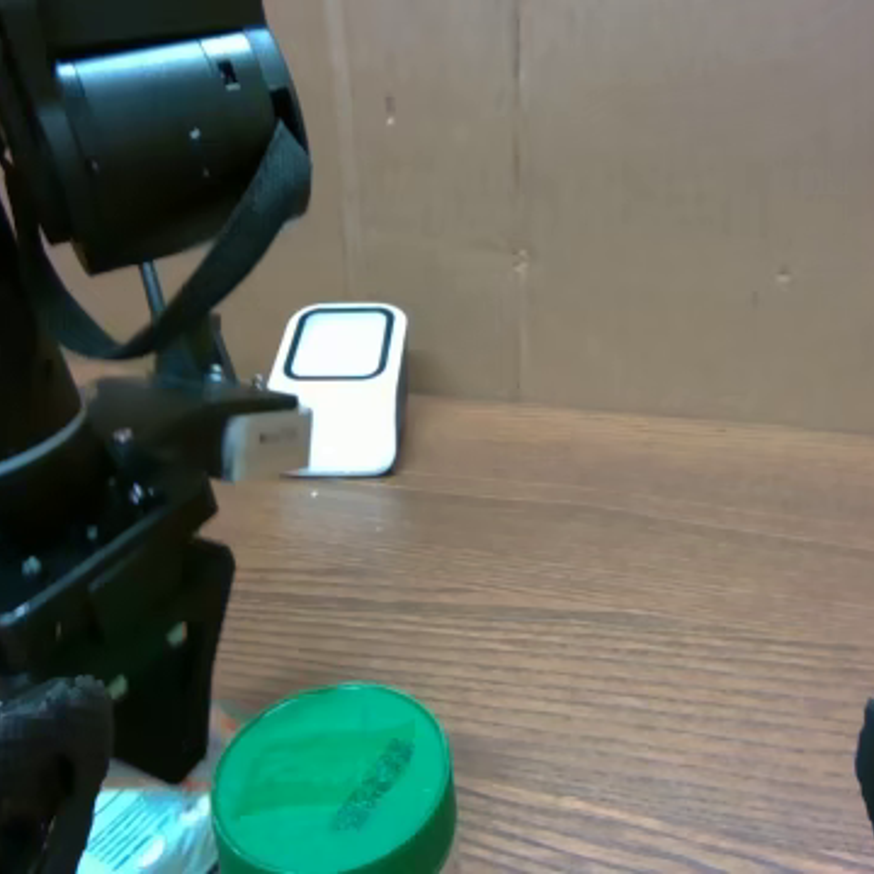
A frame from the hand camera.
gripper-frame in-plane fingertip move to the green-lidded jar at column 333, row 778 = 4 cm to the left, 10 cm down
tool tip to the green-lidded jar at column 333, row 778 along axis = 8 cm
